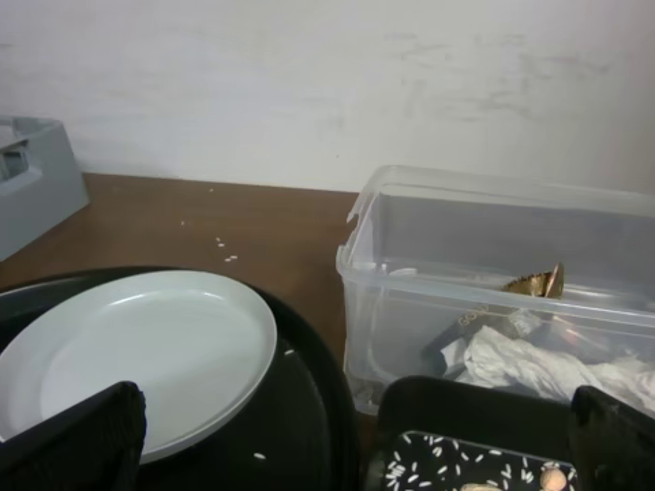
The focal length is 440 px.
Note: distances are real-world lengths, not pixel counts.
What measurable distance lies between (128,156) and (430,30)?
46.2 centimetres

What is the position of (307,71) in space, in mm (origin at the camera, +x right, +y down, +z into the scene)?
(-24, -225, 572)

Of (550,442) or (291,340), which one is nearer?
(550,442)

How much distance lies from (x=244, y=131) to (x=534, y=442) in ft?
1.693

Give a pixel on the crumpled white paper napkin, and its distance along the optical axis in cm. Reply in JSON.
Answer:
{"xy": [562, 368], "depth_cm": 27.0}

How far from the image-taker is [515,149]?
1.890 ft

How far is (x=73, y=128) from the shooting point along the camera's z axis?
2.179 feet

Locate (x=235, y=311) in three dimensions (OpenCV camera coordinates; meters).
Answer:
(-0.077, 0.056, 0.379)

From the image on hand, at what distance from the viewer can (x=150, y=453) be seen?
25.4 centimetres

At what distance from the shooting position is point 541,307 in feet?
0.802

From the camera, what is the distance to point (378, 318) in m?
0.278

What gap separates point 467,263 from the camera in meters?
0.447

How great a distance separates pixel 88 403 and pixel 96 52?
25.52 inches

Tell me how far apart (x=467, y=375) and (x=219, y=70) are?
1.629 feet

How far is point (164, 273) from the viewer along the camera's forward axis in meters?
0.408

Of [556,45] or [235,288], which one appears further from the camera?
[556,45]

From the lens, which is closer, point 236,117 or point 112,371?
point 112,371

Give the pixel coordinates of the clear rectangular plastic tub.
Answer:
(575, 259)

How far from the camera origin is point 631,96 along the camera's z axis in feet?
1.700
